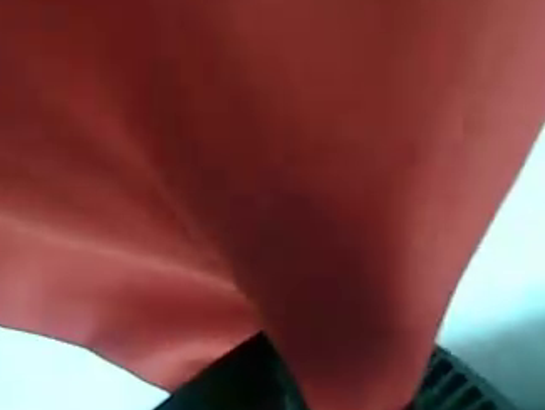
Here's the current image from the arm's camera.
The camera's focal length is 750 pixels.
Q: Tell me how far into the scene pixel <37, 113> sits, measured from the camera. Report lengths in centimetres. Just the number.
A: 15.1
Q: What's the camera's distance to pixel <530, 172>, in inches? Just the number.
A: 6.2
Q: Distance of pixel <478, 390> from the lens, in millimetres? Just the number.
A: 107
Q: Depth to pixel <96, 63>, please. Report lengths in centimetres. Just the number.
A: 14.8
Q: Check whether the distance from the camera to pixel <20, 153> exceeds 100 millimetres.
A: Yep
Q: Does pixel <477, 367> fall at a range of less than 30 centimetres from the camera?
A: Yep
